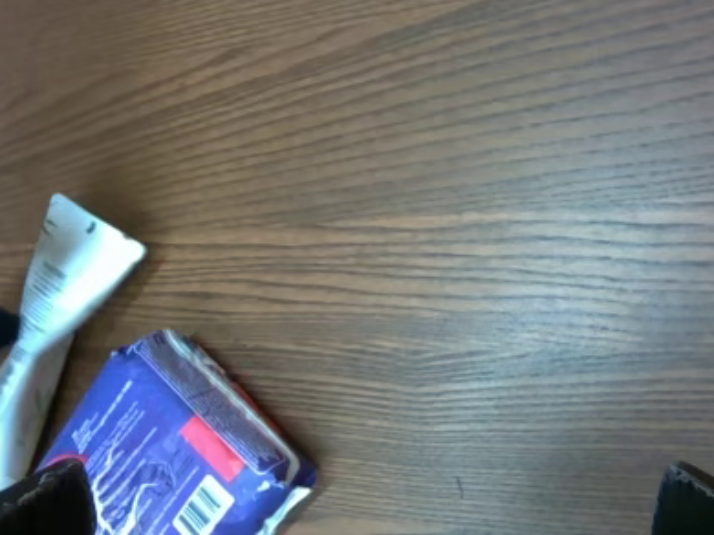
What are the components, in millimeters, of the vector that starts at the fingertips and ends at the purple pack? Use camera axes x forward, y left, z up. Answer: (200, 83, -66)
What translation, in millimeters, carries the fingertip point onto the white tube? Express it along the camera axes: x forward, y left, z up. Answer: (258, 170, 43)
